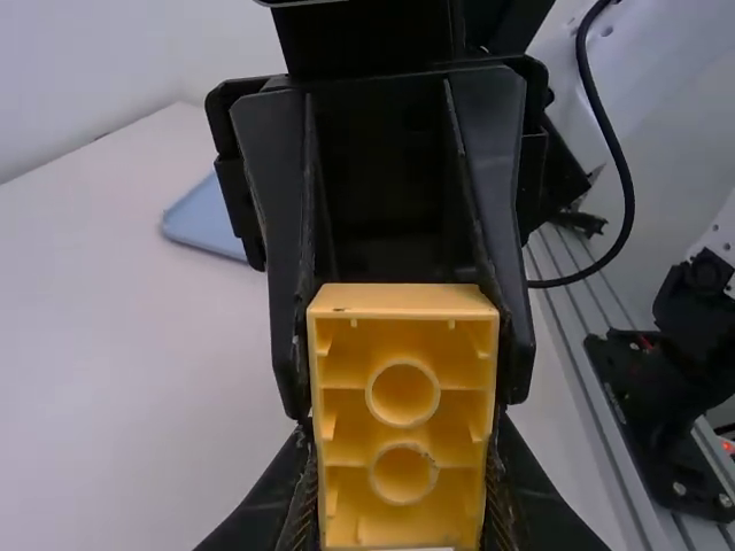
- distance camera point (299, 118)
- about 4.2 in
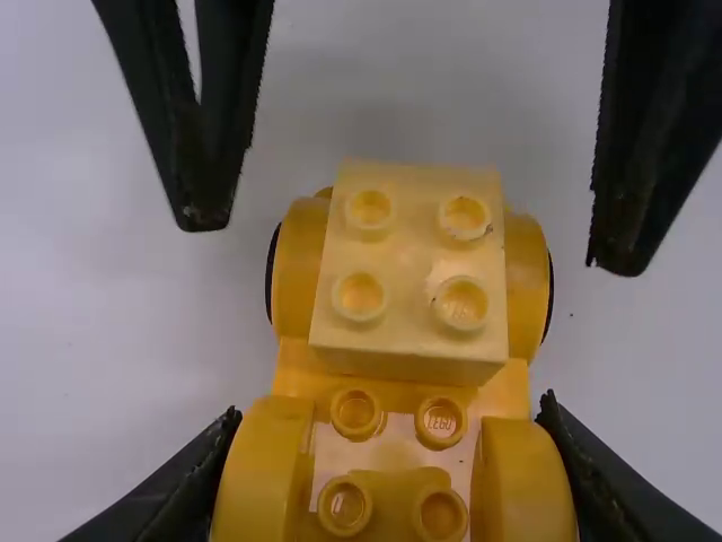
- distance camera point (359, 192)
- about 3.2 in
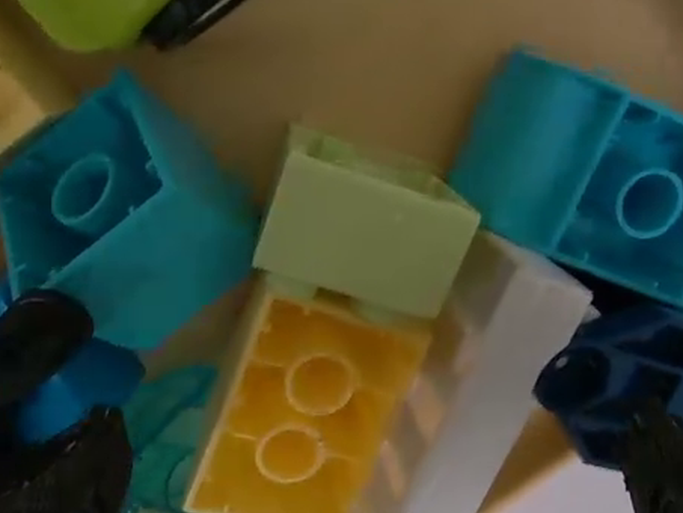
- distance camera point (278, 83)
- about 4.6 in
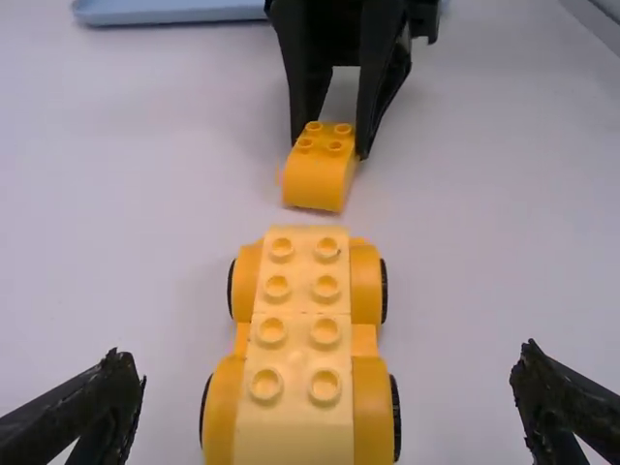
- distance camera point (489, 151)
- about 9.2 in
